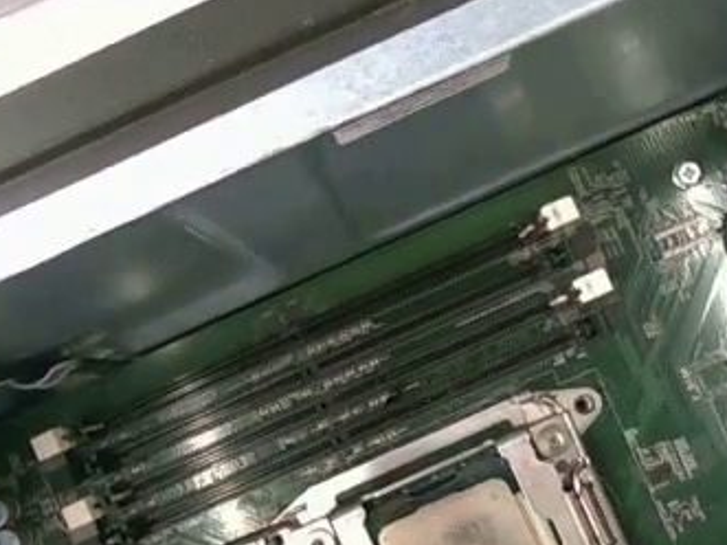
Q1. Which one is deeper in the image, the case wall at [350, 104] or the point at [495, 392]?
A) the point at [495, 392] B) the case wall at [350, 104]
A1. A

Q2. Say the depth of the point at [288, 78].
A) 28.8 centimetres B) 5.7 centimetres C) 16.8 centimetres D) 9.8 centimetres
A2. D

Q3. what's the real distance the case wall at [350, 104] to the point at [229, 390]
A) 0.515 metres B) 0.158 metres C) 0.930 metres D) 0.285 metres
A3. B

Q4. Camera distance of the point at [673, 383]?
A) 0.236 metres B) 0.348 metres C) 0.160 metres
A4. A

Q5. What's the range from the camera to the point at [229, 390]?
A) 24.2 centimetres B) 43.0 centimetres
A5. A

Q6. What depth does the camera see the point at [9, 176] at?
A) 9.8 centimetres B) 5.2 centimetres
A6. A

